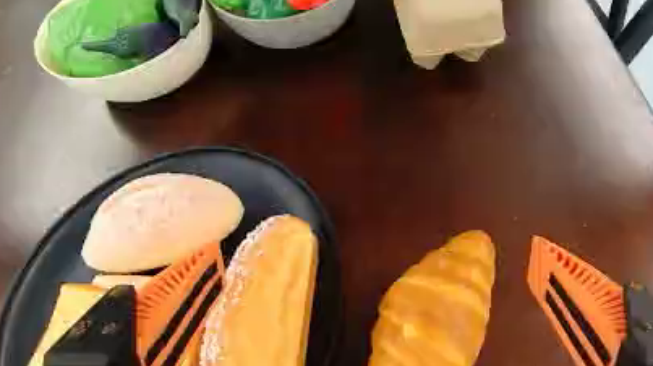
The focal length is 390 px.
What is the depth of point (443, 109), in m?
0.372
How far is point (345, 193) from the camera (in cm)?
33.2
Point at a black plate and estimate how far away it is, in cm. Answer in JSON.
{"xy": [23, 319], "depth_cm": 28.5}
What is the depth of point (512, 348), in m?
0.261
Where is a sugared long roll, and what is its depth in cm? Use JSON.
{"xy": [261, 337], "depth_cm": 22.3}
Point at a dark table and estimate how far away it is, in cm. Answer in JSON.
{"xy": [572, 170], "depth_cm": 32.8}
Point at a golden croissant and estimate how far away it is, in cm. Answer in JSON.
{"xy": [430, 337], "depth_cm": 23.0}
